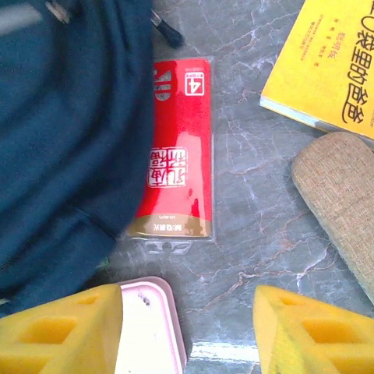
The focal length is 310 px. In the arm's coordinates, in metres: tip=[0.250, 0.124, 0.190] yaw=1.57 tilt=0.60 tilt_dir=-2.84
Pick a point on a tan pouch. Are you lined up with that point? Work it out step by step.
Tan pouch: pixel (371, 226)
Where the gripper would land, going straight down: (228, 247)
Gap right in the image ≈ 0.104 m
Gap up in the image ≈ 0.019 m
Image right, in the arm's axes = (cos(yaw), sin(yaw)) = (cos(1.57), sin(1.57)) = (0.001, 1.000)
Image up, in the arm's axes = (-sin(yaw), cos(yaw)) = (-1.000, 0.001)
Move = gap right × image right + gap up × image up = 0.104 × (0.001, 1.000) + 0.019 × (-1.000, 0.001) = (-0.019, 0.104) m
Target = tip + move = (0.250, 0.124) + (-0.019, 0.104) = (0.231, 0.228) m
Length of the move = √((-0.019)² + 0.104²) = 0.106 m
Lined up (within 0.02 m)? 0.106 ≥ 0.02, so no
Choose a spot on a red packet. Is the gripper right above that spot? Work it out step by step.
Red packet: pixel (175, 156)
Where the gripper would land, going straight down: (228, 247)
Gap right in the image ≈ -0.045 m
Gap up in the image ≈ 0.080 m
Image right, in the arm's axes = (cos(yaw), sin(yaw)) = (cos(1.57), sin(1.57)) = (0.001, 1.000)
Image up, in the arm's axes = (-sin(yaw), cos(yaw)) = (-1.000, 0.001)
Move = gap right × image right + gap up × image up = -0.045 × (0.001, 1.000) + 0.080 × (-1.000, 0.001) = (-0.080, -0.045) m
Target = tip + move = (0.250, 0.124) + (-0.080, -0.045) = (0.170, 0.079) m
Length of the move = √((-0.080)² + (-0.045)²) = 0.092 m
Lined up (within 0.02 m)? 0.092 ≥ 0.02, so no
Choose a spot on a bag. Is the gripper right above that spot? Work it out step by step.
Bag: pixel (22, 132)
Where the gripper would land, going straight down: (228, 247)
Gap right in the image ≈ -0.122 m
Gap up in the image ≈ 0.079 m
Image right, in the arm's axes = (cos(yaw), sin(yaw)) = (cos(1.57), sin(1.57)) = (0.001, 1.000)
Image up, in the arm's axes = (-sin(yaw), cos(yaw)) = (-1.000, 0.001)
Move = gap right × image right + gap up × image up = -0.122 × (0.001, 1.000) + 0.079 × (-1.000, 0.001) = (-0.079, -0.122) m
Target = tip + move = (0.250, 0.124) + (-0.079, -0.122) = (0.171, 0.002) m
Length of the move = √((-0.079)² + (-0.122)²) = 0.145 m
Lined up (within 0.02 m)? 0.145 ≥ 0.02, so no
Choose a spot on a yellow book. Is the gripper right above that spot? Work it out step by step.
Yellow book: pixel (356, 70)
Where the gripper would land, going straight down: (228, 247)
Gap right in the image ≈ 0.107 m
Gap up in the image ≈ 0.144 m
Image right, in the arm's axes = (cos(yaw), sin(yaw)) = (cos(1.57), sin(1.57)) = (0.001, 1.000)
Image up, in the arm's axes = (-sin(yaw), cos(yaw)) = (-1.000, 0.001)
Move = gap right × image right + gap up × image up = 0.107 × (0.001, 1.000) + 0.144 × (-1.000, 0.001) = (-0.144, 0.107) m
Target = tip + move = (0.250, 0.124) + (-0.144, 0.107) = (0.106, 0.231) m
Length of the move = √((-0.144)² + 0.107²) = 0.179 m
Lined up (within 0.02 m)? 0.179 ≥ 0.02, so no
